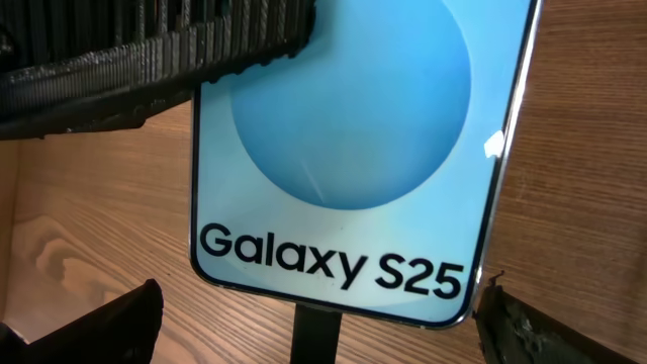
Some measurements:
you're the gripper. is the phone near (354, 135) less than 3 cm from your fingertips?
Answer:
nope
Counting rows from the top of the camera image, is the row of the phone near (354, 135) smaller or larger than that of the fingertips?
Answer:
smaller
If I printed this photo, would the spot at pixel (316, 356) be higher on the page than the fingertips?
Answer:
nope
